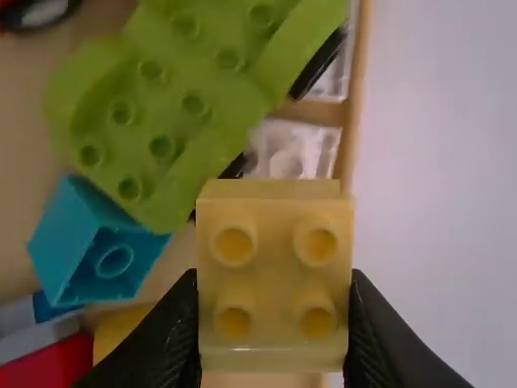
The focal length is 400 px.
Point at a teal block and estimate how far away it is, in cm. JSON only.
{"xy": [98, 251], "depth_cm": 13.1}
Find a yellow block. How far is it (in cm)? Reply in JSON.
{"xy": [276, 275], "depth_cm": 8.5}
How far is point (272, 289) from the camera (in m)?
0.085
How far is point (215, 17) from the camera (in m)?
0.115
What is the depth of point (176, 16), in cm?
11.5
